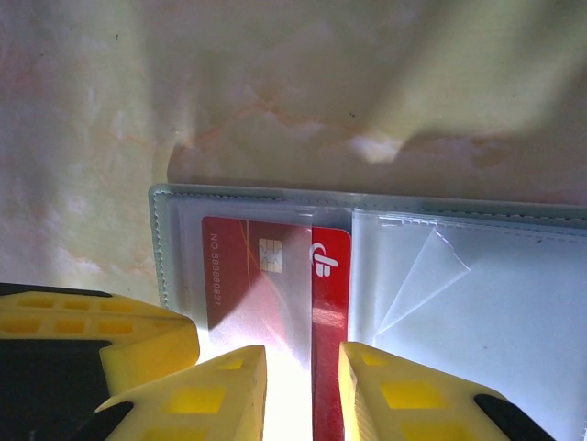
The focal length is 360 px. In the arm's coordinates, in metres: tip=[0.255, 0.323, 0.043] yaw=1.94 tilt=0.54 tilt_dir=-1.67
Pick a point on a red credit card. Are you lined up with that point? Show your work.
Red credit card: pixel (331, 243)
Going straight down, the gripper lands at: (336, 323)
Error right in the image ≈ -0.002 m
Error up in the image ≈ 0.026 m
Image right, in the arm's axes = (cos(yaw), sin(yaw)) = (cos(1.94), sin(1.94)) = (-0.361, 0.933)
Image up, in the arm's axes = (-sin(yaw), cos(yaw)) = (-0.933, -0.361)
Move = error right · image right + error up · image up = -0.002 · (-0.361, 0.933) + 0.026 · (-0.933, -0.361) = (-0.024, -0.011) m
New position = tip + move = (0.255, 0.323) + (-0.024, -0.011) = (0.231, 0.312) m
Length of the move = √((-0.024)² + (-0.011)²) = 0.026 m
Lined up (within 0.02 m)? 0.026 ≥ 0.02, so no
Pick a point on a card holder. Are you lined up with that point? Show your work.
Card holder: pixel (468, 288)
Going straight down, the gripper lands at: (336, 323)
Error right in the image ≈ 0.037 m
Error up in the image ≈ 0.019 m
Image right, in the arm's axes = (cos(yaw), sin(yaw)) = (cos(1.94), sin(1.94)) = (-0.361, 0.933)
Image up, in the arm's axes = (-sin(yaw), cos(yaw)) = (-0.933, -0.361)
Move = error right · image right + error up · image up = 0.037 · (-0.361, 0.933) + 0.019 · (-0.933, -0.361) = (-0.031, 0.028) m
New position = tip + move = (0.255, 0.323) + (-0.031, 0.028) = (0.224, 0.351) m
Length of the move = √((-0.031)² + 0.028²) = 0.042 m
Lined up (within 0.02 m)? 0.042 ≥ 0.02, so no
